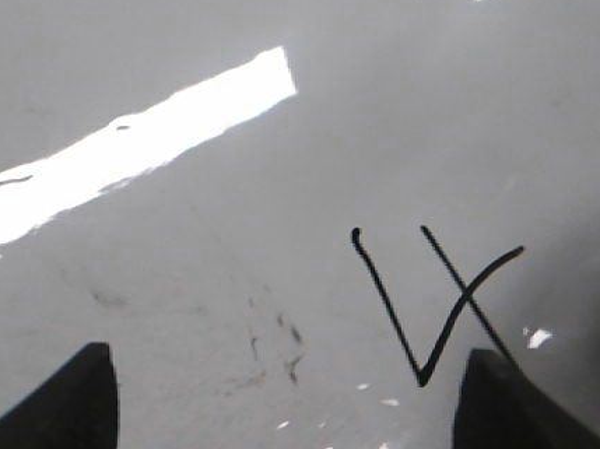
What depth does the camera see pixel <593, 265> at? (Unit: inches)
11.2 in.

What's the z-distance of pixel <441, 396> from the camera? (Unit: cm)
24.5 cm.

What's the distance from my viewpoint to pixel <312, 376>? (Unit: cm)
23.5 cm.

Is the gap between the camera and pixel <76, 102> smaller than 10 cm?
No.

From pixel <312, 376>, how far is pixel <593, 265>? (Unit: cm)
12.9 cm.

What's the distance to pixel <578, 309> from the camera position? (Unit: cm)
27.3 cm.

